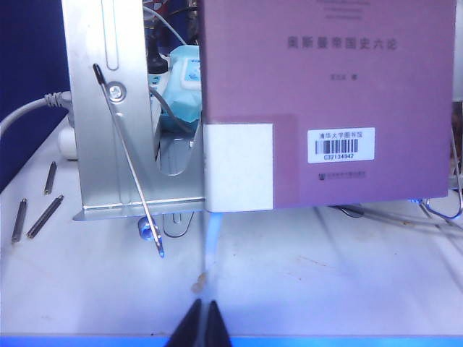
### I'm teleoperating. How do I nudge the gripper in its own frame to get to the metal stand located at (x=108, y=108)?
Left by 5.7 centimetres / up by 2.7 centimetres / forward by 9.7 centimetres.

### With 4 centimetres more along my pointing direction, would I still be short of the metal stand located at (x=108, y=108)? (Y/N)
Y.

